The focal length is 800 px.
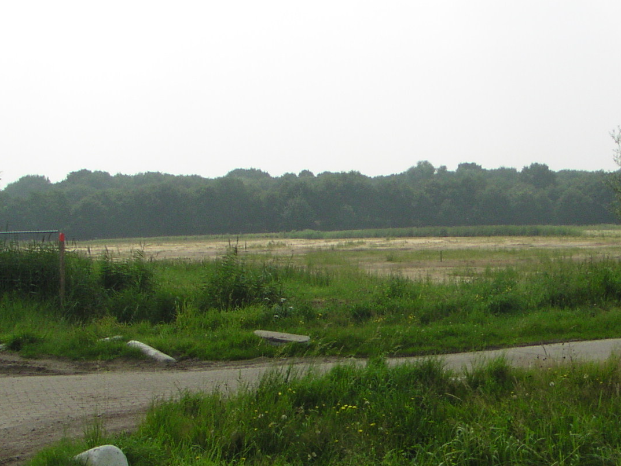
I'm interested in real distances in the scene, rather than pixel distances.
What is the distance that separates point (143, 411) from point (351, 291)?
10.7m

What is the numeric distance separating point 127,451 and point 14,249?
42.9 ft

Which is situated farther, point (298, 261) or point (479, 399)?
point (298, 261)

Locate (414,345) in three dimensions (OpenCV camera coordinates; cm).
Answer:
(176, 191, 1334)

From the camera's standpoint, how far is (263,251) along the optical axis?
56.4 m

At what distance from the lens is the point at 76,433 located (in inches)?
334

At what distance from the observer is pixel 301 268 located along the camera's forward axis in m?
25.7

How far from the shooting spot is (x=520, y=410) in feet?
24.9

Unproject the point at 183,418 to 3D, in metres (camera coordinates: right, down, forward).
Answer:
(-1.22, 1.81, 7.98)

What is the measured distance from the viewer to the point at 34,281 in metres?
18.5

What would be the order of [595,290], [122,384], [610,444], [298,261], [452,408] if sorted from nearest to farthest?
[610,444], [452,408], [122,384], [595,290], [298,261]

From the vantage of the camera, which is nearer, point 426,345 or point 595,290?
point 426,345

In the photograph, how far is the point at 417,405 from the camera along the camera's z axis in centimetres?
841

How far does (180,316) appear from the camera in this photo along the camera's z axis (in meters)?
16.2

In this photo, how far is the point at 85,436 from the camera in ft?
25.7

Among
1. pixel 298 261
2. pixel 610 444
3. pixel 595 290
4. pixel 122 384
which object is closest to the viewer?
pixel 610 444

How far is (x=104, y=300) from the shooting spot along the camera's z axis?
17791mm

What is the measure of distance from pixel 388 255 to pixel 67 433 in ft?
140

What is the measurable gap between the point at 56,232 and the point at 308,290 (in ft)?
19.3

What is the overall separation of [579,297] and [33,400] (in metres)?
11.0

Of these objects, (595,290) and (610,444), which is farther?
(595,290)

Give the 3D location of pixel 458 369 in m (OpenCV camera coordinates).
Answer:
(1.90, 1.76, 10.13)

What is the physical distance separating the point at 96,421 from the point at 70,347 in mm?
6928
